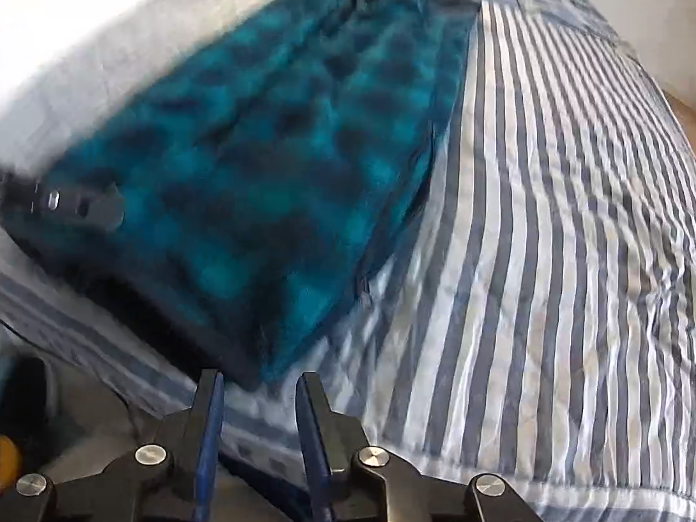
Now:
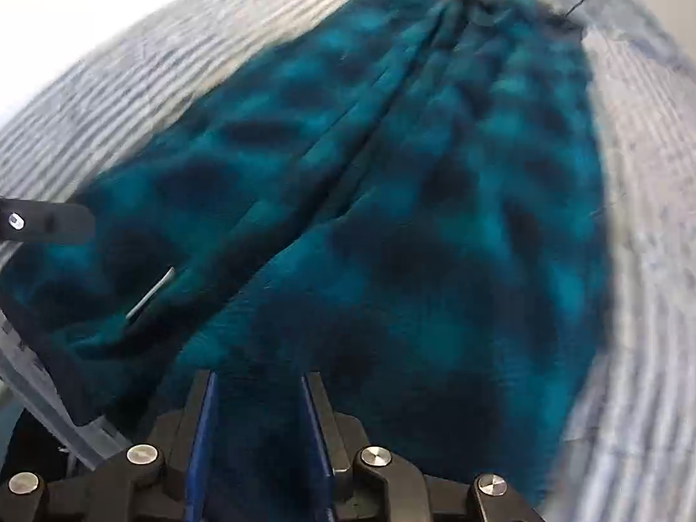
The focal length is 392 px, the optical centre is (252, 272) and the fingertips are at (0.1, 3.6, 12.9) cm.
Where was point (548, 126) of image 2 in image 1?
[398, 75]
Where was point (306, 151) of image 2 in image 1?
[211, 112]
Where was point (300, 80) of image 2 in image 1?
[214, 67]
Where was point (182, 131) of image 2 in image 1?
[127, 107]
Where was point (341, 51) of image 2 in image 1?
[245, 44]
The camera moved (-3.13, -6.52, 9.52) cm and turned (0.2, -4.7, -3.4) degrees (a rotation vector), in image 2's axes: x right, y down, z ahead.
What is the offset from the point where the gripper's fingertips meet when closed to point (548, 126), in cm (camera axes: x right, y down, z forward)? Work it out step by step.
Same point in image 1: (398, 75)
Lens distortion: too large to triangulate
Estimated depth ~ 18.1 cm
Right of the camera ~ 18.7 cm
Down from the camera ~ -9.2 cm
From the fingertips = (right, down, depth) - fingertips = (18.7, -9.2, 18.1) - (0.1, 3.6, 12.9) = (18.6, -12.8, 5.2) cm
Between the fingers? no
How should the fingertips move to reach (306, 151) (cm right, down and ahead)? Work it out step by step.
Same point in image 1: (211, 112)
Lens distortion: too large to triangulate
Estimated depth ~ 20.3 cm
Right of the camera ~ 2.9 cm
Down from the camera ~ -6.5 cm
From the fingertips = (right, down, depth) - fingertips = (2.9, -6.5, 20.3) - (0.1, 3.6, 12.9) = (2.8, -10.1, 7.4) cm
Between the fingers? no
